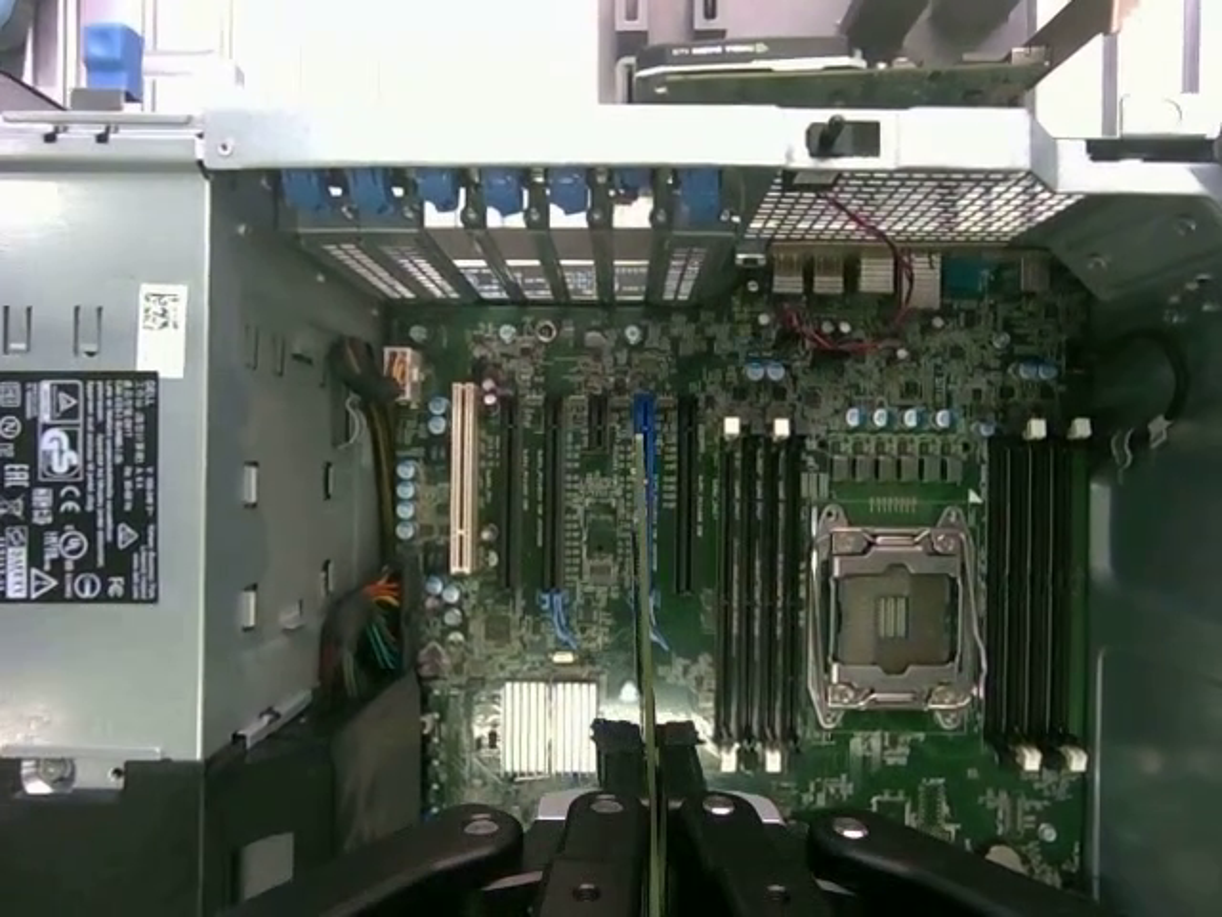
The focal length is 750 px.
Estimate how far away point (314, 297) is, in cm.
27.5
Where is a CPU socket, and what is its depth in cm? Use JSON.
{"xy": [888, 619], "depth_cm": 34.5}
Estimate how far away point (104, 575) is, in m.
0.206
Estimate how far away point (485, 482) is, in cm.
35.1
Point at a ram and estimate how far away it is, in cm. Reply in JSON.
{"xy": [650, 767], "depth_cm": 12.7}
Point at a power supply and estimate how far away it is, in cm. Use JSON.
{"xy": [96, 480], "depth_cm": 20.6}
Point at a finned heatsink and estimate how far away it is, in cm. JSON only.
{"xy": [545, 726], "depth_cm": 34.5}
